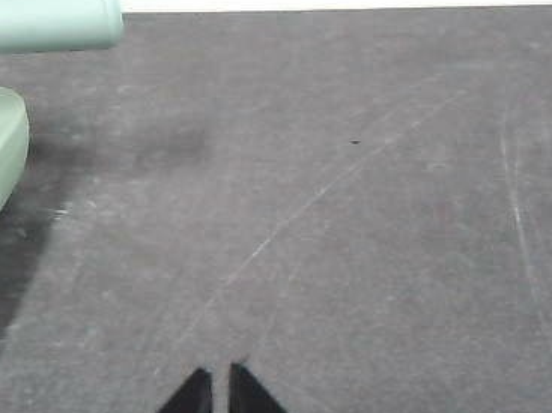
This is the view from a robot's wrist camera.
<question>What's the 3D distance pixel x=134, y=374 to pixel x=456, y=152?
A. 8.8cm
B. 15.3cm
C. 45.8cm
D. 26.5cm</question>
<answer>D. 26.5cm</answer>
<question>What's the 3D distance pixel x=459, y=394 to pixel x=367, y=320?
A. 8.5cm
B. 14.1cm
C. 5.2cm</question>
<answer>C. 5.2cm</answer>
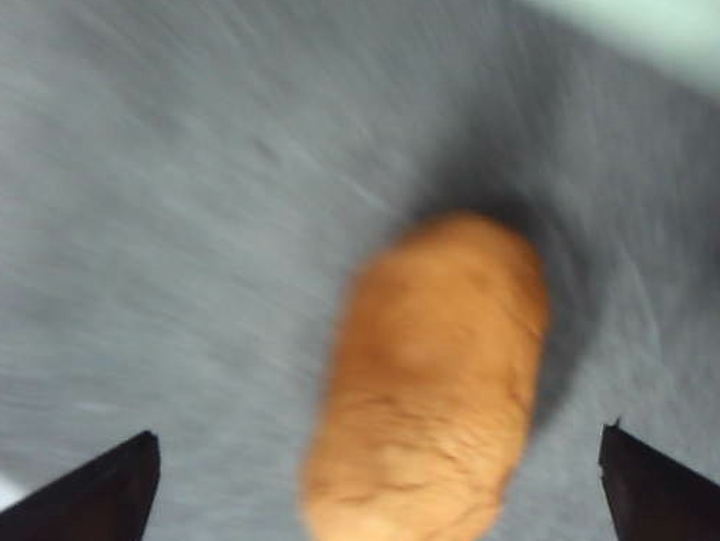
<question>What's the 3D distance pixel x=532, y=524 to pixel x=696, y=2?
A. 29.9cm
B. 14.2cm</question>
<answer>B. 14.2cm</answer>
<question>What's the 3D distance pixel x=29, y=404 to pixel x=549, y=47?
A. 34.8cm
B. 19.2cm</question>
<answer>B. 19.2cm</answer>
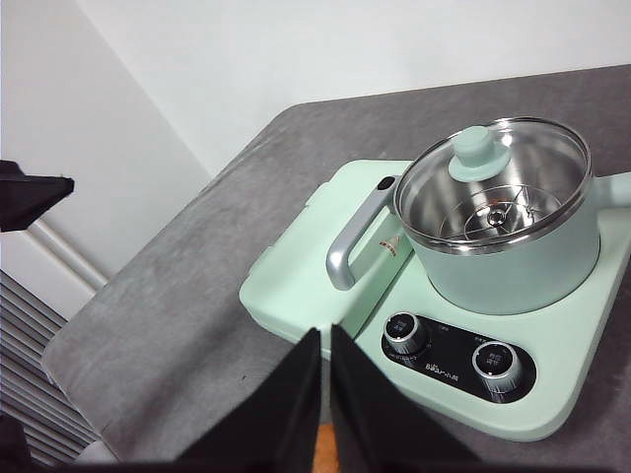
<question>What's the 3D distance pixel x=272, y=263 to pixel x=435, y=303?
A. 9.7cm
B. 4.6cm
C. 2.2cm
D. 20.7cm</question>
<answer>D. 20.7cm</answer>
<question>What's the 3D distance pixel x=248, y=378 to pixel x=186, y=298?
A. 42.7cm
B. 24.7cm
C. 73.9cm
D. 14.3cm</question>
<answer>B. 24.7cm</answer>
